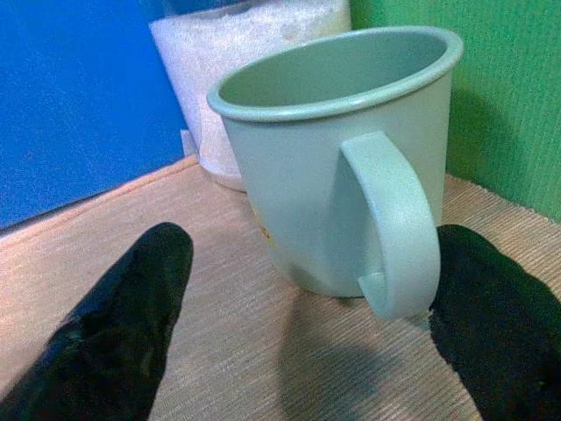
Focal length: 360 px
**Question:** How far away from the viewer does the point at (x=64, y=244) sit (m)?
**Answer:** Approximately 0.205 m.

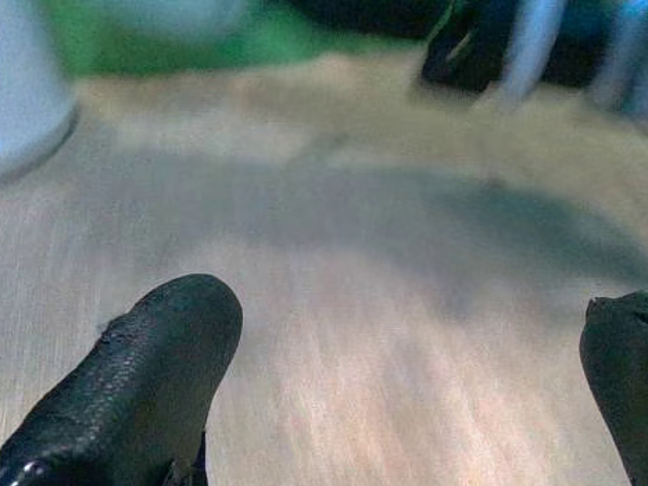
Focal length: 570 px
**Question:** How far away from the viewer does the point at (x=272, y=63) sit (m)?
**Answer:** Approximately 0.376 m.

